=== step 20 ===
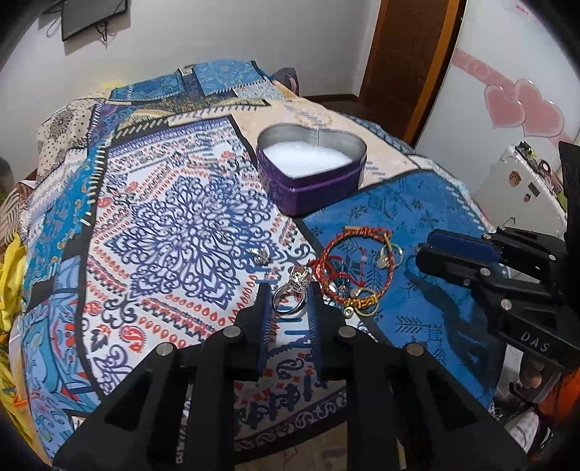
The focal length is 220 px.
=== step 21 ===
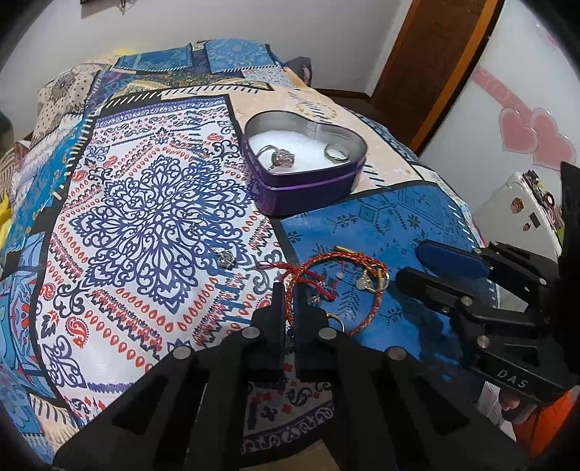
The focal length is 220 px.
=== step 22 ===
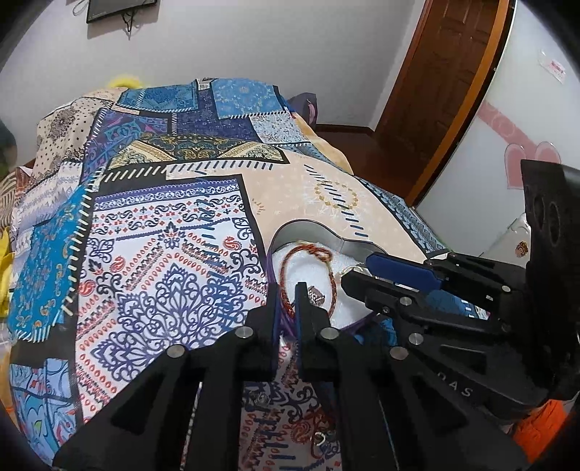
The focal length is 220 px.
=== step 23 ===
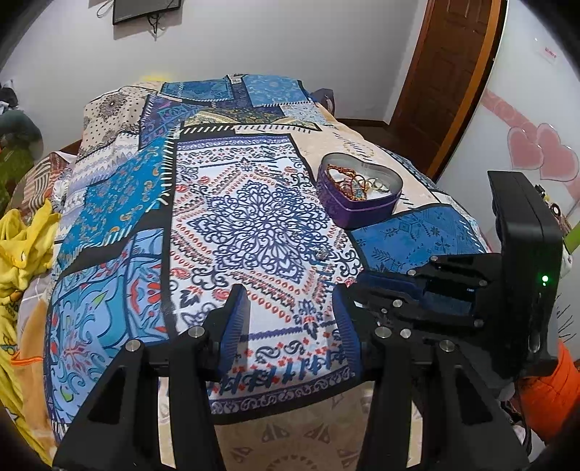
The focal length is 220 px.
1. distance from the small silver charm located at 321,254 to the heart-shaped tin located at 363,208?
About 6.0 cm.
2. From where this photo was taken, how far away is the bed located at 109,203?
About 21.1 cm.
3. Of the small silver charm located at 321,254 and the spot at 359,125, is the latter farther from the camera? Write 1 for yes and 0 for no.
1
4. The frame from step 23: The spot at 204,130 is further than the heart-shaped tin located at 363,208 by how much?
About 8.2 cm.
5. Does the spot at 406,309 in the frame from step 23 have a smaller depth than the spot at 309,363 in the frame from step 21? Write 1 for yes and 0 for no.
0
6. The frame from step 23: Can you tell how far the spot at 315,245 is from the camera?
About 20.5 cm.
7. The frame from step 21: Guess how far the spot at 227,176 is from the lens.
About 16.7 cm.
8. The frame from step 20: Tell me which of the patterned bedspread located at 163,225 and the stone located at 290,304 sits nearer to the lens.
The stone.
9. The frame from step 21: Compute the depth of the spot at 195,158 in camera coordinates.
About 17.4 cm.
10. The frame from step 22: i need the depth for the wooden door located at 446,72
About 102.6 cm.
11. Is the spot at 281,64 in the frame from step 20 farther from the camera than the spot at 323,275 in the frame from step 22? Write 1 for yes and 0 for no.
1
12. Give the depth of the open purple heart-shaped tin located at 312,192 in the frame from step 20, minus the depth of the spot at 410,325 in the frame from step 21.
3.5 cm.
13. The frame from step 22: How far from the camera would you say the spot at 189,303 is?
About 15.1 cm.
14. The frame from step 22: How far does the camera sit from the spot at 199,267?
About 17.2 cm.
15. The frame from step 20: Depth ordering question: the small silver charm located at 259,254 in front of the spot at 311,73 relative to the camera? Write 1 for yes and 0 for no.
1
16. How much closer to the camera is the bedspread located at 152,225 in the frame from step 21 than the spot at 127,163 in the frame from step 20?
6.8 cm.
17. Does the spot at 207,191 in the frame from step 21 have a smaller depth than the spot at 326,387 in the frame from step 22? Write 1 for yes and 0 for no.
0
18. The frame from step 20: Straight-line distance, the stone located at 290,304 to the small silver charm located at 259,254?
About 4.2 cm.
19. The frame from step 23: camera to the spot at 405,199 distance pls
About 26.3 cm.
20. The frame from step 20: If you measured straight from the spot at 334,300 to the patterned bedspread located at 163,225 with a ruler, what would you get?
About 14.2 cm.
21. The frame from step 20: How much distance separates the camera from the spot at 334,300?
About 13.5 cm.
